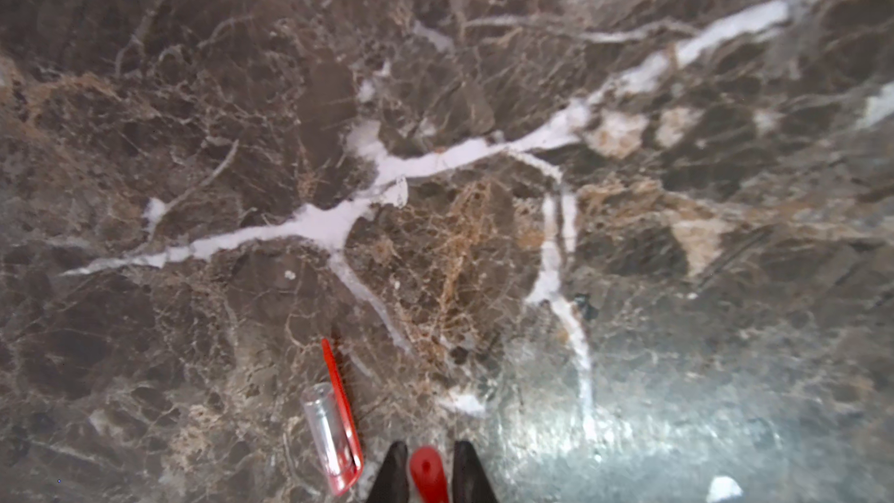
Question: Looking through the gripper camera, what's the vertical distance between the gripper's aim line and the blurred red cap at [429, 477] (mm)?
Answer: down: 31

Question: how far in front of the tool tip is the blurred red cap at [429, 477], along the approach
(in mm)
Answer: 15

